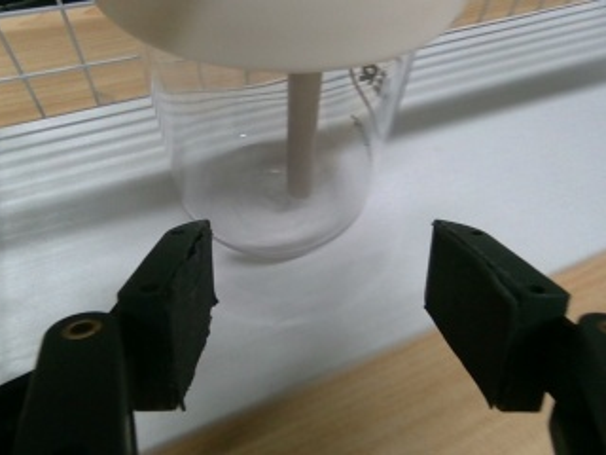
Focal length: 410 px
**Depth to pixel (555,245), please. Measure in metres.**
0.166 metres

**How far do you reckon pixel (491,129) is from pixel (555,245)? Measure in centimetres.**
6.6 centimetres

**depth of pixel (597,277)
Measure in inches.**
7.0 inches

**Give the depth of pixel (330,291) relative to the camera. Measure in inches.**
5.7 inches

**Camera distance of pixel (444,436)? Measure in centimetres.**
13.7 centimetres

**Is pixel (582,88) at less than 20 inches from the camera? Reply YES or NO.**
YES

